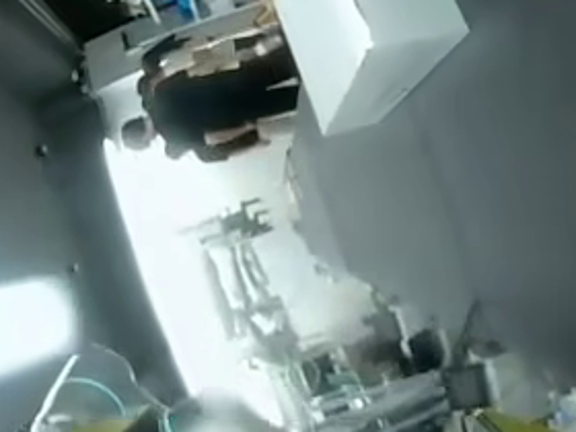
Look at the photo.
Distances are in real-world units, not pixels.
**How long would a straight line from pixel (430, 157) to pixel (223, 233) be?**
Approximately 126.0cm.

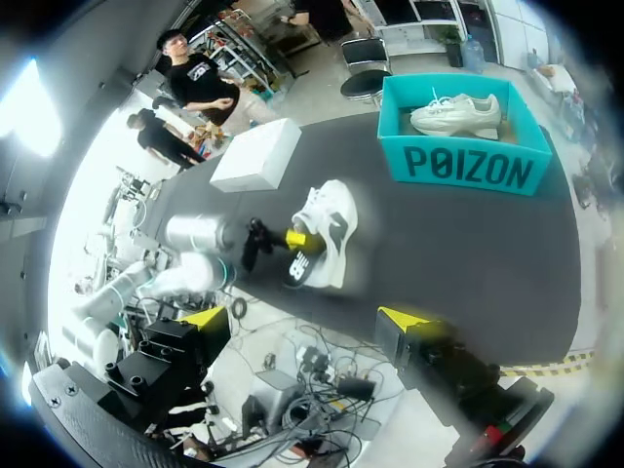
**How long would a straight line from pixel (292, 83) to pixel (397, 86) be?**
Approximately 334.0cm.

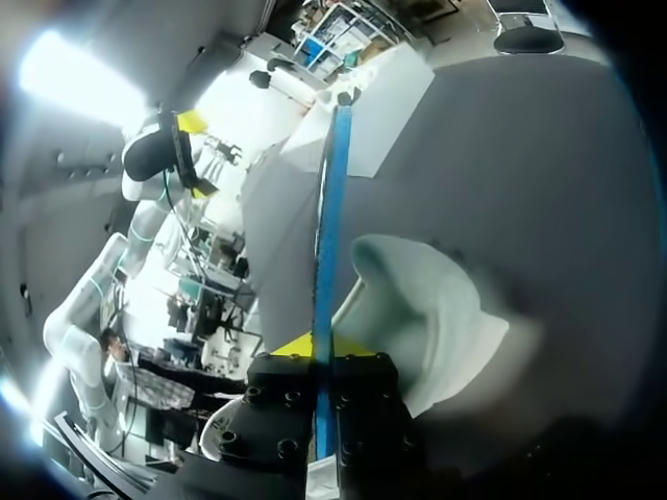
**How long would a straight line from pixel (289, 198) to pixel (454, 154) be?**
Approximately 54.0cm.

